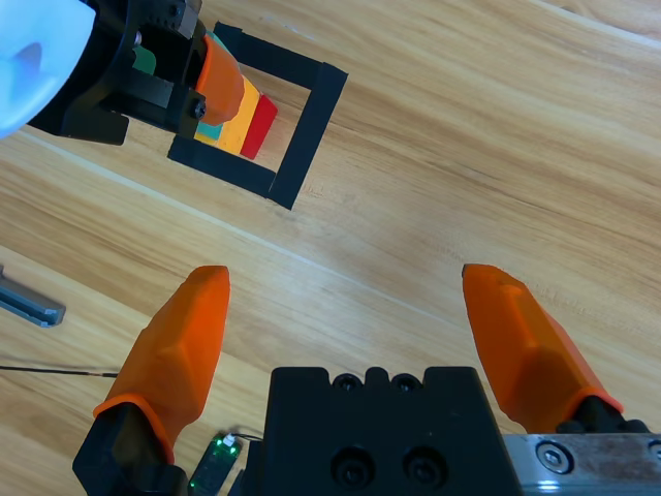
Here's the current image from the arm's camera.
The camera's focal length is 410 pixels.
i need the depth for the surface at (399, 321)
A rough figure will do. Spell it out.

twenty-nine centimetres

What's the as-the-crow-flies distance from the surface at (388, 206) to the surface at (567, 295)? A rough figure will do. Spell it out.

fourteen centimetres

What's the range from the camera to the surface at (626, 390)? A rough figure will do. Spell it out.

twenty-eight centimetres

How far back from the lens is the surface at (531, 287)? A rough figure will do. Spell it out.

twenty-eight centimetres

Order the surface at (567, 295) and the surface at (38, 376) by distance to the camera: which is closest?

the surface at (567, 295)

Need depth of the surface at (388, 206) from the camera. A rough figure will do. Spell it out.

twenty-eight centimetres

From this vantage point, how far off is the surface at (612, 335)? A rough figure will do. Spell it out.

twenty-seven centimetres

